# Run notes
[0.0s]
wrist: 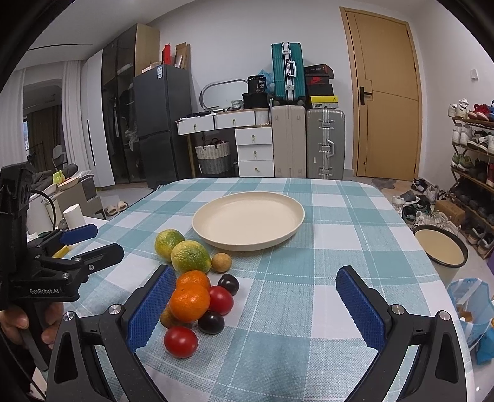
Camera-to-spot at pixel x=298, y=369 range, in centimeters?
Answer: 12 centimeters
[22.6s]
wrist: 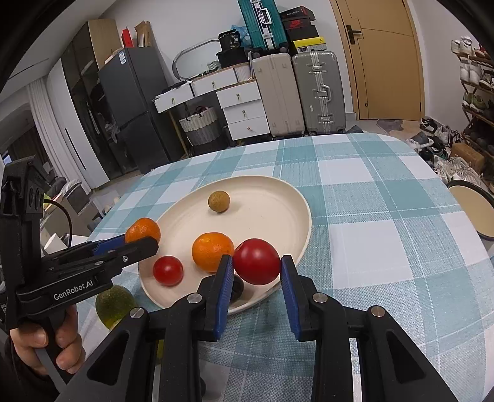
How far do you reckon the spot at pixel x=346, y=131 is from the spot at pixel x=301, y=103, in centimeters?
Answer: 51 centimeters
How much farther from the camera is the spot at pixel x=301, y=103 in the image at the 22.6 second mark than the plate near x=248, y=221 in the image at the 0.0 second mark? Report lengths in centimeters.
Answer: 108 centimeters
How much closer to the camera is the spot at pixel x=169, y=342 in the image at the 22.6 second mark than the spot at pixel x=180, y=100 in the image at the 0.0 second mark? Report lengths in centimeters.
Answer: 194 centimeters
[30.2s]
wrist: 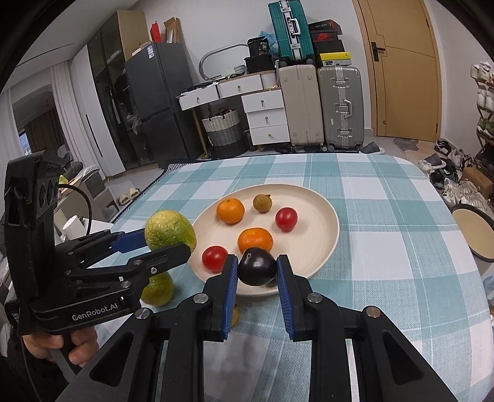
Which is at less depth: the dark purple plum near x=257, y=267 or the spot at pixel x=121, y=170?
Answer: the dark purple plum near x=257, y=267
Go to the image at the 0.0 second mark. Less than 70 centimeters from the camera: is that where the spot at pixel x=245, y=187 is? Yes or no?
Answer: yes
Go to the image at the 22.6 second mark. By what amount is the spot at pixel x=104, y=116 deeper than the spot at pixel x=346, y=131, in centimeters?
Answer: 30 centimeters
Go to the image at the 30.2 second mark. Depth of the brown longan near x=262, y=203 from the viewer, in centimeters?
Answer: 30 centimeters
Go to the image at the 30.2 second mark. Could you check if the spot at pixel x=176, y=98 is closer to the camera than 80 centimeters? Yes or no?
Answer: no
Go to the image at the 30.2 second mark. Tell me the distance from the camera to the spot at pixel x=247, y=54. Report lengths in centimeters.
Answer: 159 centimeters
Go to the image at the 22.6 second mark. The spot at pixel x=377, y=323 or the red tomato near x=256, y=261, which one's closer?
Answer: the spot at pixel x=377, y=323
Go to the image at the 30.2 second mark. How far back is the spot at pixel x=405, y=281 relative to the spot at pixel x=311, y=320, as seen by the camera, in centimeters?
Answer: 8 centimeters
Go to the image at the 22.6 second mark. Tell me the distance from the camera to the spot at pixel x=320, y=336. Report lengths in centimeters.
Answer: 5 centimeters
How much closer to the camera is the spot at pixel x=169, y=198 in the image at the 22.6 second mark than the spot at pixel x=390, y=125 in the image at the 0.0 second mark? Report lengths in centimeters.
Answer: 134 centimeters
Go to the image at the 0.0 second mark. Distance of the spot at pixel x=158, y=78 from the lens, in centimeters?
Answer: 170 centimeters
